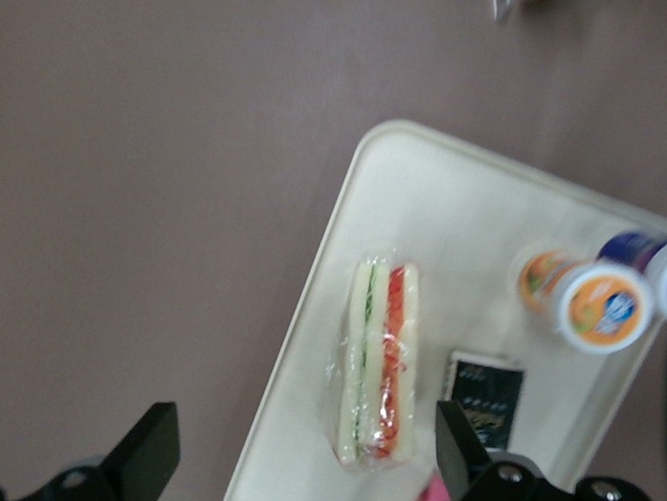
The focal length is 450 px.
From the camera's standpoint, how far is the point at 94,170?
36.5 centimetres

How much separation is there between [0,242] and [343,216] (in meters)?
0.292

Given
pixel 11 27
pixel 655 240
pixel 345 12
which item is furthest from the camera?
pixel 11 27

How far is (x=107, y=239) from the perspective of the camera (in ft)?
1.221

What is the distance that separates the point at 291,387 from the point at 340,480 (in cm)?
9.3

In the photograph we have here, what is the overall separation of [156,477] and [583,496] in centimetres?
10.5

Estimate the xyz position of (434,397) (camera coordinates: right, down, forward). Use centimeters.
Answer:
(8.3, 12.1, 36.5)

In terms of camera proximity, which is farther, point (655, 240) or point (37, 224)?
point (37, 224)

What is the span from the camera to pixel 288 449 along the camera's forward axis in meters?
0.382

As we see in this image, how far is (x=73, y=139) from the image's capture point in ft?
1.191

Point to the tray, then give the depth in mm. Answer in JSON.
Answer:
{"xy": [451, 205], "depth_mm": 344}

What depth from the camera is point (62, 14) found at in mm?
350

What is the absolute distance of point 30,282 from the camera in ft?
1.255

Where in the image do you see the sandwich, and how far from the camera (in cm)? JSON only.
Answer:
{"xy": [378, 362], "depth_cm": 32.0}

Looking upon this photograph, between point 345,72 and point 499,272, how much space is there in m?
0.194

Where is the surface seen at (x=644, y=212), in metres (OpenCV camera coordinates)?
(0.236, -0.029, 0.334)

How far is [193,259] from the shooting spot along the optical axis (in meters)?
0.368

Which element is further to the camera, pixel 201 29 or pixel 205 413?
pixel 205 413

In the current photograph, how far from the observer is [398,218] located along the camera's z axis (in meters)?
0.348
